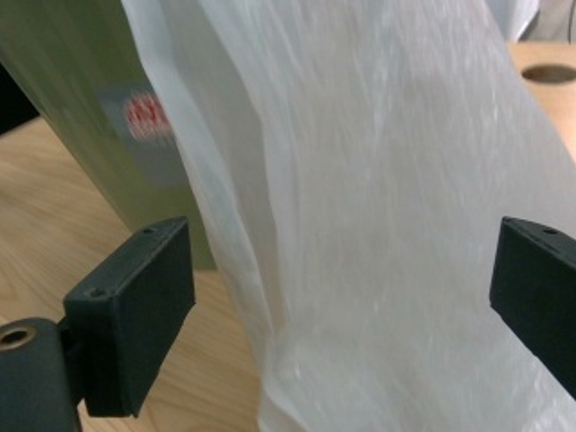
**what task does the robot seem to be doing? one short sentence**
It seems to be reaching for a thin, translucent white plastic bag or sheet.

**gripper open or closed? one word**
Open

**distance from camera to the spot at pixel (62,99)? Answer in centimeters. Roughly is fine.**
The estimated depth of the spot at pixel (62,99) from the camera is 18 cm.

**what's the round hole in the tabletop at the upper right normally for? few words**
passing cables through the desk

